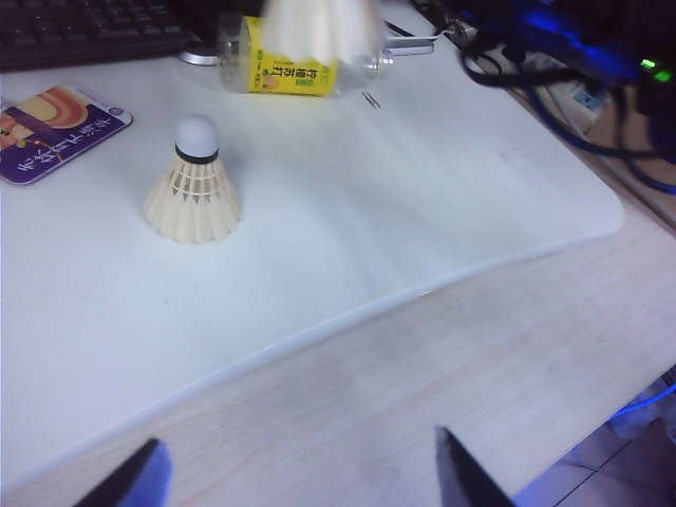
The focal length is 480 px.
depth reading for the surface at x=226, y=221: 34.3 cm
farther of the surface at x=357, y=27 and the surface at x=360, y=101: the surface at x=360, y=101
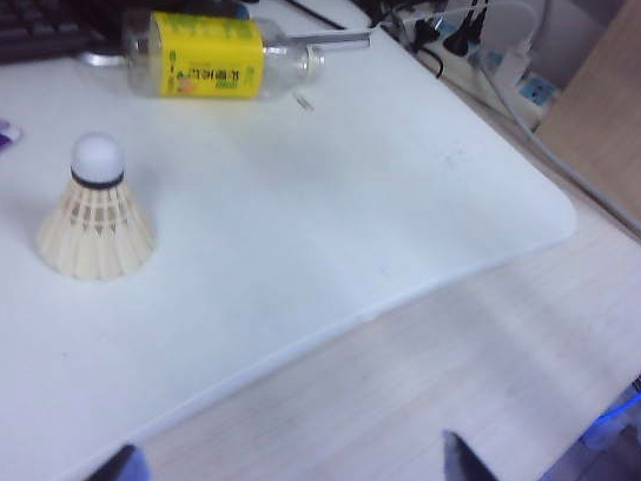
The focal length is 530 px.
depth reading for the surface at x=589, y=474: 123.4 cm
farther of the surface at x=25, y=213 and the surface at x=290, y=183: the surface at x=290, y=183
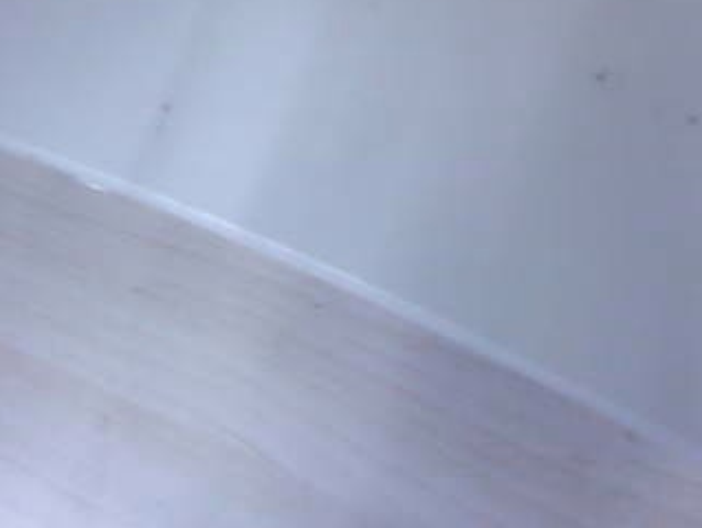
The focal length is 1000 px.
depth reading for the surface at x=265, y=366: 29.5 cm
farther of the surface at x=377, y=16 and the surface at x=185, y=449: the surface at x=185, y=449
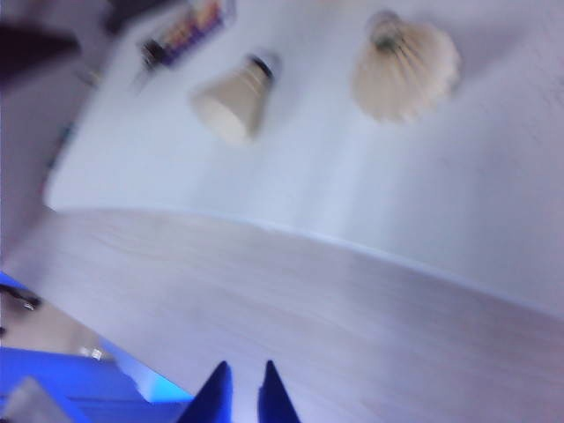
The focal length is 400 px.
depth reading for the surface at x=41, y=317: 163.6 cm
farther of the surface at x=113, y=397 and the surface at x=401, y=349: the surface at x=113, y=397
